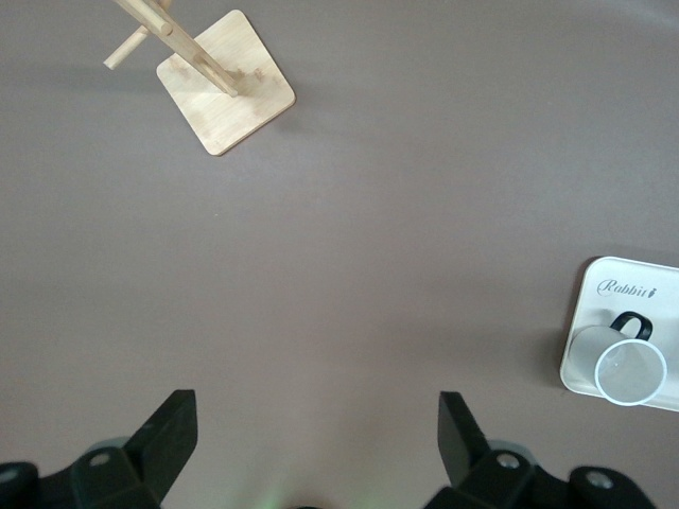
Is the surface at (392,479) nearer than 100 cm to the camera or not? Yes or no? Yes
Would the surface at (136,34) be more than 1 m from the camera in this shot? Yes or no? No
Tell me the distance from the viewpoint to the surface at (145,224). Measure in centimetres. Looks like 66.3 cm.
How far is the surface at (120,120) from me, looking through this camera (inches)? Its depth is about 25.4 in.
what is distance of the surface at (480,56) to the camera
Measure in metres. Approximately 0.605 m.
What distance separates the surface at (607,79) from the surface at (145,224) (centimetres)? My estimate is 74.1 cm.
